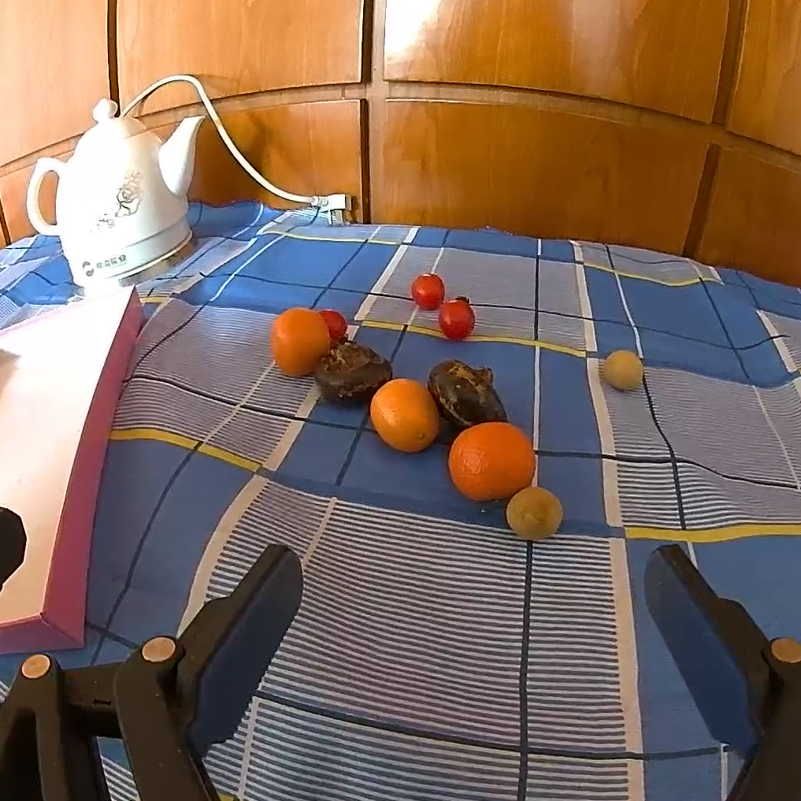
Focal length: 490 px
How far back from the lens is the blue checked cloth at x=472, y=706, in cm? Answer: 15.2 cm
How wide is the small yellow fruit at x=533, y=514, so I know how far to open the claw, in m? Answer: 0.025 m
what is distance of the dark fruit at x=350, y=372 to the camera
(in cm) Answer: 26.8 cm
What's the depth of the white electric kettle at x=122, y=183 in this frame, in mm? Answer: 330 mm
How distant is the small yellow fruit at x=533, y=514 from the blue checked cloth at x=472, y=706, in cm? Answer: 8.7 cm
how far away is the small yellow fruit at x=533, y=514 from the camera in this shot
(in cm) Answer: 20.8 cm
